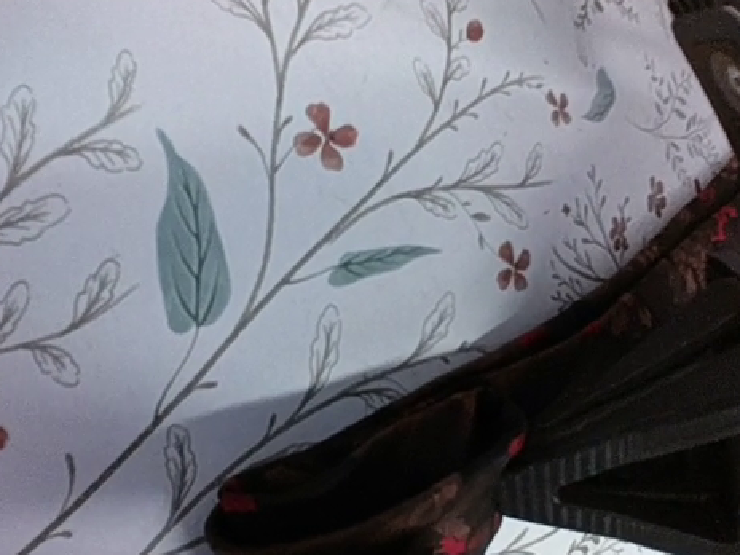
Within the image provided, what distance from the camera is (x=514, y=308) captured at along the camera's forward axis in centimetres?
14.0

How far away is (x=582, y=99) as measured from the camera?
6.38 inches

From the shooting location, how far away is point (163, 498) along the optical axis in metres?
0.088

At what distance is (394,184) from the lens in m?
0.118

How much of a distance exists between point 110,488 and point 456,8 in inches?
5.31

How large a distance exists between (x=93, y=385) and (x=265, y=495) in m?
0.036

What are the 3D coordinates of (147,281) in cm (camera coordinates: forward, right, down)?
(8.9, -3.8, 0.0)

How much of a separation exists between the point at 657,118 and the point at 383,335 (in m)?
0.158

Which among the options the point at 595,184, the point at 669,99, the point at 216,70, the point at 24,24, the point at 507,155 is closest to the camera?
the point at 24,24

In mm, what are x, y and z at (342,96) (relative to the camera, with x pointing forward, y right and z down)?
(111, -6, -38)

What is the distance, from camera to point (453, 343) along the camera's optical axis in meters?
0.128

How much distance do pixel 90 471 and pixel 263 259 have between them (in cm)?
5.0

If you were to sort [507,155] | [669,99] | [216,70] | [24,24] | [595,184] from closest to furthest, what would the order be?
[24,24]
[216,70]
[507,155]
[595,184]
[669,99]

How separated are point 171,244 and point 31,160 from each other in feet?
0.095

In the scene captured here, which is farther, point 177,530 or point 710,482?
point 710,482

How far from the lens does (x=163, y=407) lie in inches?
3.52

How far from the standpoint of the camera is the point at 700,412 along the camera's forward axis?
0.092 meters

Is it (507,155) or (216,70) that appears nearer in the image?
(216,70)

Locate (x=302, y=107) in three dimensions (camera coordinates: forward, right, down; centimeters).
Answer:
(10.5, -1.4, -3.4)

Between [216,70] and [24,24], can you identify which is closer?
[24,24]

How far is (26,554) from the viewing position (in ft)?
0.239

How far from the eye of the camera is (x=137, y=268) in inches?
3.45

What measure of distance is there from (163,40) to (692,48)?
10.4cm
